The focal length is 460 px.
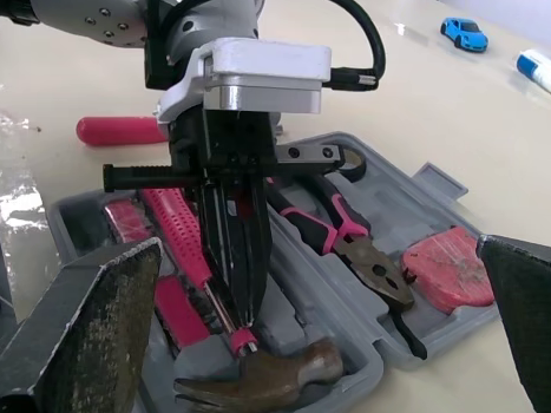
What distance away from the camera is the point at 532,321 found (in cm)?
8.1

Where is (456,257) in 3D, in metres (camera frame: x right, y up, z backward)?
(0.114, -0.032, -0.288)

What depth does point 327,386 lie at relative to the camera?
216 mm

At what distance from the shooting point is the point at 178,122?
0.23 m

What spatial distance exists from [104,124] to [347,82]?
24.8cm

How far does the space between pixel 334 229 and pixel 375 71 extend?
4.54 inches

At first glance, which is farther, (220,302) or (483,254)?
(220,302)

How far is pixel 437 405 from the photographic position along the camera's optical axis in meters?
0.22

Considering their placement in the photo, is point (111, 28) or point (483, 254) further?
point (111, 28)

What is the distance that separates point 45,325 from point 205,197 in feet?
0.54

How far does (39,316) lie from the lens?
64 mm

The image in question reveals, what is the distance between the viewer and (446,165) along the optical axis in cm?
39.9

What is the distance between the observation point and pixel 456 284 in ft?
0.88

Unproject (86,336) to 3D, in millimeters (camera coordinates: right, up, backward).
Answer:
(-27, -19, -66)

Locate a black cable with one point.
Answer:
(369, 33)

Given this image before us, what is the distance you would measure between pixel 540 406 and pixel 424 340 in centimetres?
16.6

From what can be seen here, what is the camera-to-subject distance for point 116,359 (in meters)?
0.07

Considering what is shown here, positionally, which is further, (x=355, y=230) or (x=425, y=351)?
(x=355, y=230)
